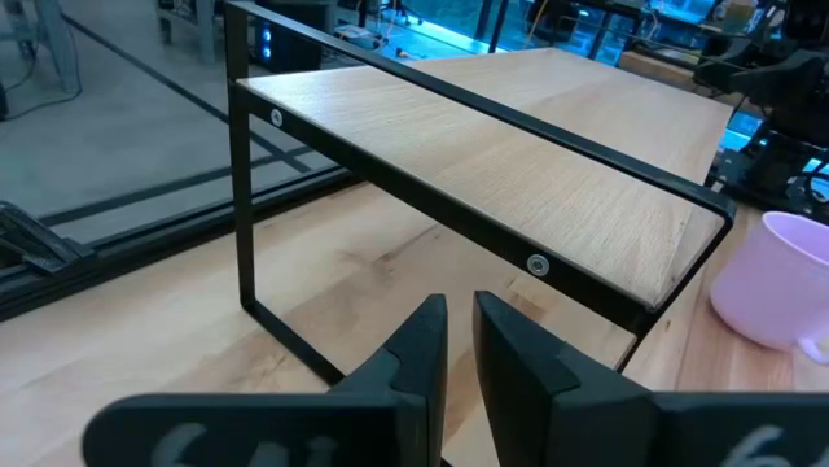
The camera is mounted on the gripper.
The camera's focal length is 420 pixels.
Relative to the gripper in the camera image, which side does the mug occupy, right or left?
right
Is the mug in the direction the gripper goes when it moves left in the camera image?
no
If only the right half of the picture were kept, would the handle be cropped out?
no
